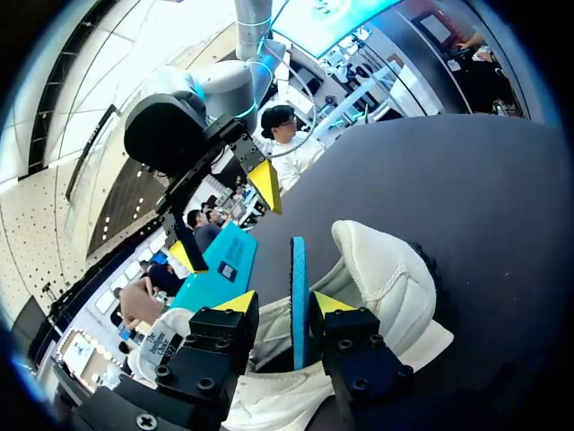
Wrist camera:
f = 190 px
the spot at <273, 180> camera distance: 14 centimetres
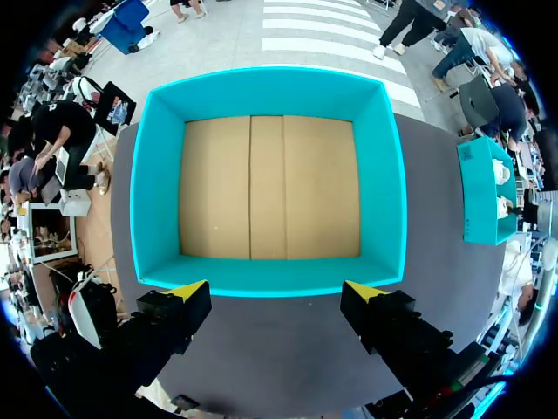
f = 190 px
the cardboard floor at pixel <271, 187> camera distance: 33 centimetres
